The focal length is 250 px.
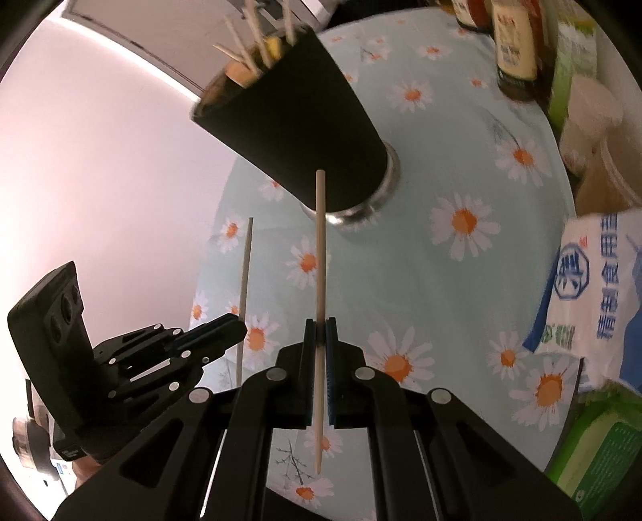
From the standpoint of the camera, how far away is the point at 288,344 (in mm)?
238

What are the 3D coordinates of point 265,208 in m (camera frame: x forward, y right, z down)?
(0.310, -0.070, -0.075)

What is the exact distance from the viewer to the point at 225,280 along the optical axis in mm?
315

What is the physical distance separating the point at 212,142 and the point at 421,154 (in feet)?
5.30

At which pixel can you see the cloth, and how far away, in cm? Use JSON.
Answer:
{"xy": [421, 280], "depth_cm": 18.8}

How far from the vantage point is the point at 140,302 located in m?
1.11

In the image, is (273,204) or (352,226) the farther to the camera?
(273,204)

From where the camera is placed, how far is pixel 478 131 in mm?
184

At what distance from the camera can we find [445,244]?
0.18m

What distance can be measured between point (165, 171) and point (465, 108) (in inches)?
58.72

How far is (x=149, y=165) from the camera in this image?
1.07 meters

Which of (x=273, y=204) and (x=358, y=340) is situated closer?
(x=358, y=340)

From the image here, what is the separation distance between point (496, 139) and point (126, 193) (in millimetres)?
1481

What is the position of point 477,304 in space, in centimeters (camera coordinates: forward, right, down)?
(15.9, 12.1, 3.0)

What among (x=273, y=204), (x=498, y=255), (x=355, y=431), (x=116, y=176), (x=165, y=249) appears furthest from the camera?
(x=165, y=249)

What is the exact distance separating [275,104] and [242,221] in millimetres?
228

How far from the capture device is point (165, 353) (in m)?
0.15

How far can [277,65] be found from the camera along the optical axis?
0.325 feet
